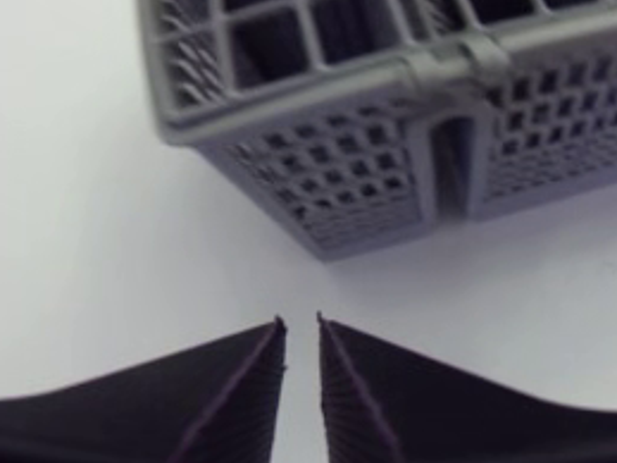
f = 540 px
Q1. Is the spot at pixel (132, 187) less than 200 millimetres out from the lens? Return a boolean.
A1. false

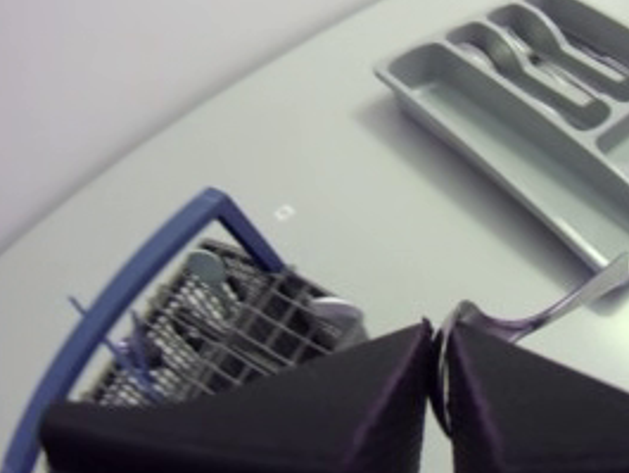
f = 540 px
Q2. Is the spot at pixel (369, 207) less than 400 millimetres out from the lens? Return a boolean.
A2. false

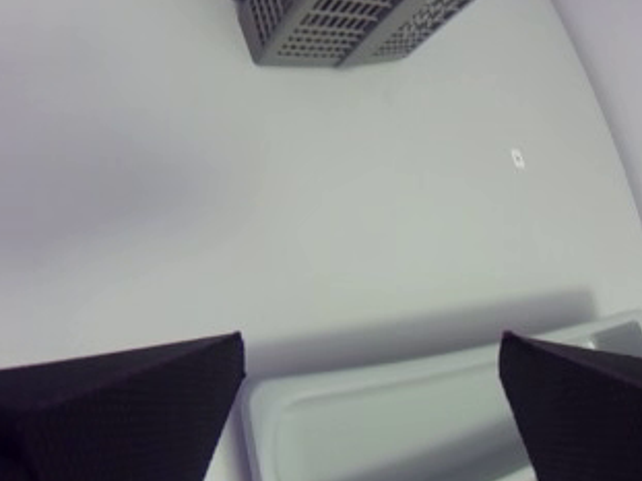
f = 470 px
Q3. Is the spot at pixel (108, 422) less than 100 millimetres out from the lens? Return a boolean.
A3. true

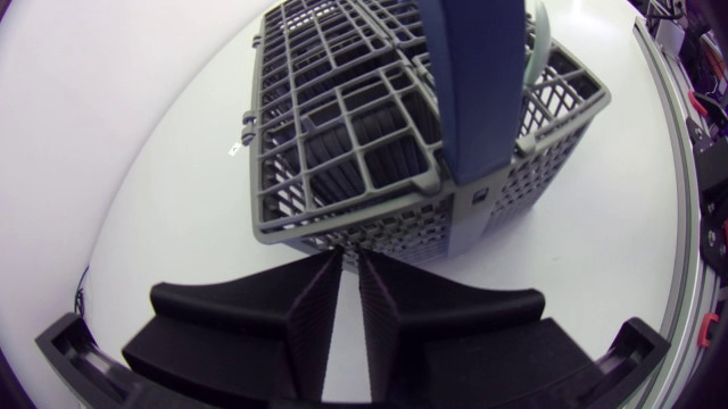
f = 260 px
Q4. Is the spot at pixel (183, 140) less than 200 millimetres out from the lens? Return a boolean.
A4. false

